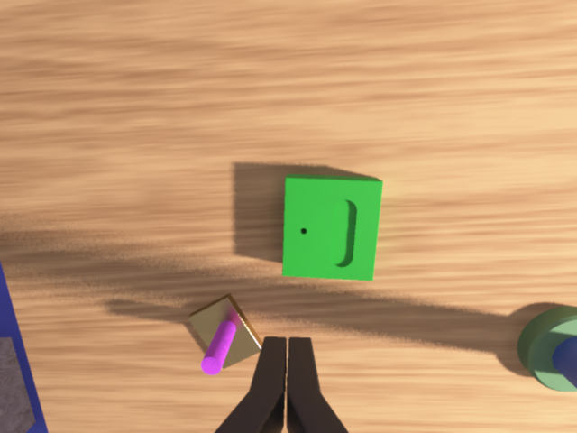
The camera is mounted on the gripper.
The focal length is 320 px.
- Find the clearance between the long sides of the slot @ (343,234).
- about 0.8 inches
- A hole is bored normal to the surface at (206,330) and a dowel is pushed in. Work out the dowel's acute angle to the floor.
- about 90 deg
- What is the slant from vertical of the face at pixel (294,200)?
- about 90 deg
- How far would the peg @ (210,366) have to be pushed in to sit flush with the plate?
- about 2.3 inches
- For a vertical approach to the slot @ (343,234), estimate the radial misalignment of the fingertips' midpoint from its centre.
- about 1.6 inches
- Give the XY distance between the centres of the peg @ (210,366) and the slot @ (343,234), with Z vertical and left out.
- about 6.5 inches
